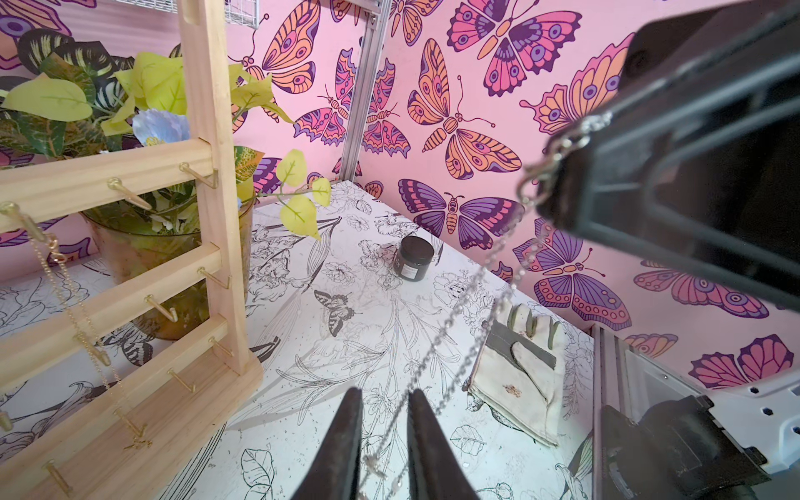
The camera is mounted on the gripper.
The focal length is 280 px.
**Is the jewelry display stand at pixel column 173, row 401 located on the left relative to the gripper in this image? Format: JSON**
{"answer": true}

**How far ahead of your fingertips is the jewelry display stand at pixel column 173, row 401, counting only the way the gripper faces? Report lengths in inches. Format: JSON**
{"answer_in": 5.2}

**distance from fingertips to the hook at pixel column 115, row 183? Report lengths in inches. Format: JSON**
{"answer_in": 7.3}

